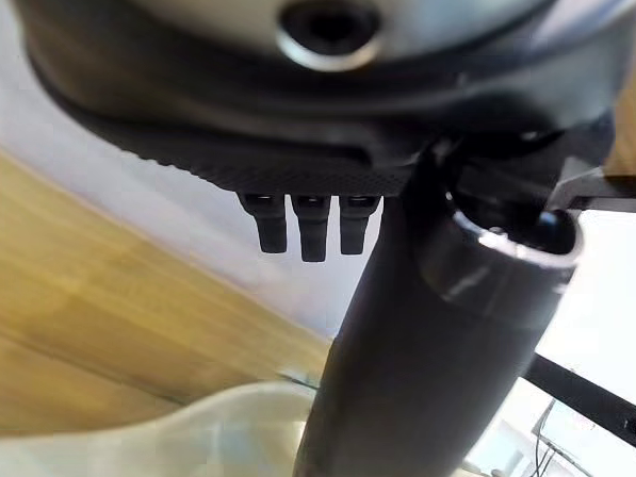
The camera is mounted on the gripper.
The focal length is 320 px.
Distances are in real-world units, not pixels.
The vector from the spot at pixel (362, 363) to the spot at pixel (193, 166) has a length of 5 centimeters.
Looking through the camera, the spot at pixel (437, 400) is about 6 centimeters away.
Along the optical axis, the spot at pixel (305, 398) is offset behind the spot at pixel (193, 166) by 13 centimeters.
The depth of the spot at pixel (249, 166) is 6 centimeters.
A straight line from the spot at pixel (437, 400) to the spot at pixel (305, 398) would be 16 centimeters long.
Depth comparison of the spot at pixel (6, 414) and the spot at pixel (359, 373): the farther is the spot at pixel (6, 414).
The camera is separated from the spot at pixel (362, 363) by 7 centimeters.
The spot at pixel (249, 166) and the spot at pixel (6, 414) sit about 17 centimeters from each other.
